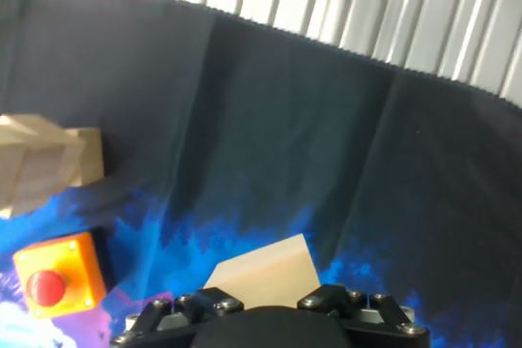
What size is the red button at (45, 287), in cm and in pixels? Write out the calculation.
Real size ≈ 3.8 cm
Edges: (32, 275), (58, 300)
Size in pixels = sqrt((58 - 32)^2 + (300 - 275)^2) = 36 px
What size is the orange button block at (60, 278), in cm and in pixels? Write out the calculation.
Real size ≈ 8.2 cm
Edges: (50, 239), (69, 312)
Size in pixels = sqrt((69 - 50)^2 + (312 - 239)^2) = 75 px
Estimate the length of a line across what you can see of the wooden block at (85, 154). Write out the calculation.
Real size ≈ 6.1 cm
Edges: (84, 128), (87, 184)
Size in pixels = sqrt((87 - 84)^2 + (184 - 128)^2) = 56 px
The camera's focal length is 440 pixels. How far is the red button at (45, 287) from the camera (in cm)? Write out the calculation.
Distance = focal length * real size / size in pixels = 440 * 3.8 / 36 = 46.4 cm
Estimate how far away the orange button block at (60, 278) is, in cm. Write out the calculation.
Distance = focal length * real size / size in pixels = 440 * 8.2 / 75 = 48.1 cm
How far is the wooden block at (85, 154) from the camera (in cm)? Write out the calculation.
Distance = focal length * real size / size in pixels = 440 * 6.1 / 56 = 47.9 cm
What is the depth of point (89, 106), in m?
0.51
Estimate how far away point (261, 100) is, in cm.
50.9
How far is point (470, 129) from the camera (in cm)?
51.6
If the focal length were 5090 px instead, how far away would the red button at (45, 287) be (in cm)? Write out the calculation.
Distance = focal length * real size / size in pixels = 5090 * 3.8 / 36 = 537.3 cm
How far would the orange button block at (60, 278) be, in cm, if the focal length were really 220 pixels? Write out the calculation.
Distance = focal length * real size / size in pixels = 220 * 8.2 / 75 = 24.1 cm
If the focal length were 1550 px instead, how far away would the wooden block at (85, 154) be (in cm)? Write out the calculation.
Distance = focal length * real size / size in pixels = 1550 * 6.1 / 56 = 168.8 cm
